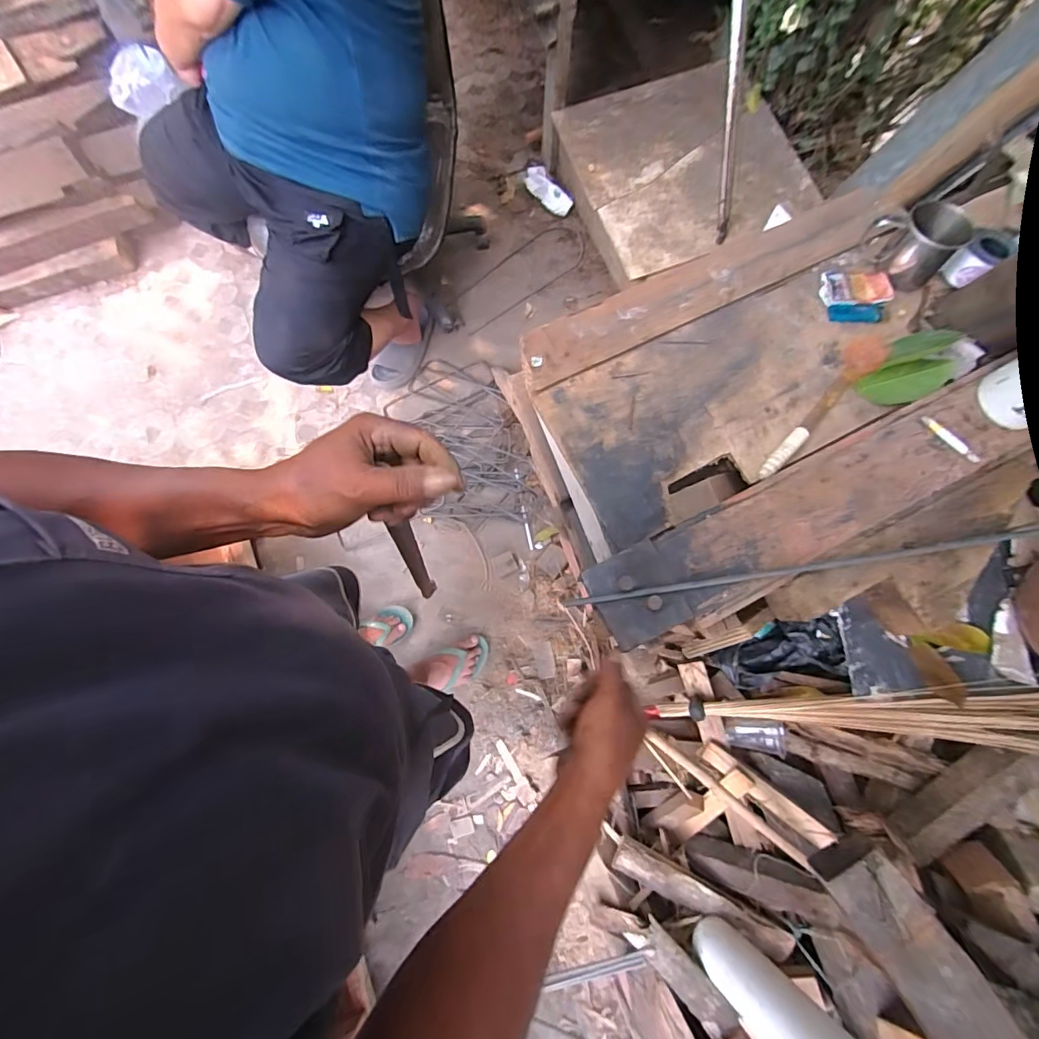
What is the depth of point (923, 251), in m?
0.638
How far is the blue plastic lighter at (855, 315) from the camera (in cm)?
67.9
